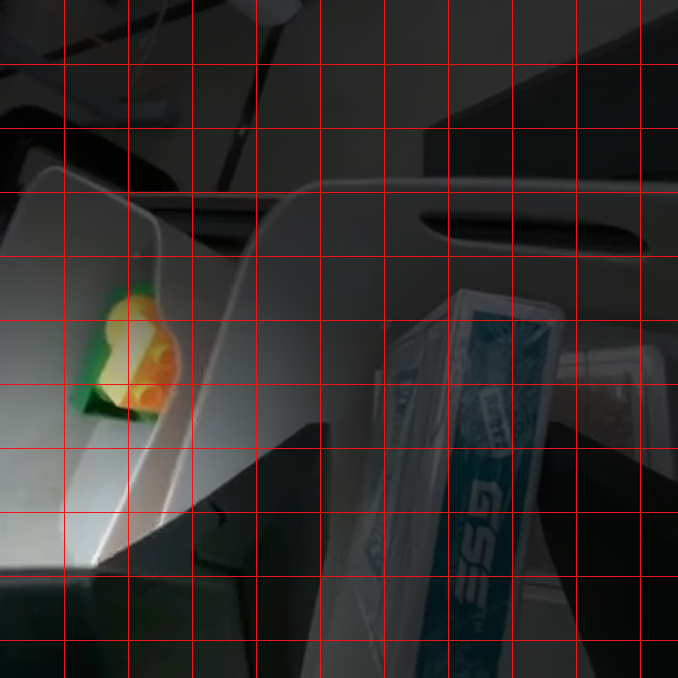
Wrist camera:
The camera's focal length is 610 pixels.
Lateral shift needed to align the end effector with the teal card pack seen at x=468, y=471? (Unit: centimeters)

0.5 cm to the right

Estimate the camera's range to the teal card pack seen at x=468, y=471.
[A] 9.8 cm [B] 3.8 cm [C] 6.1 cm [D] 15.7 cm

[A]

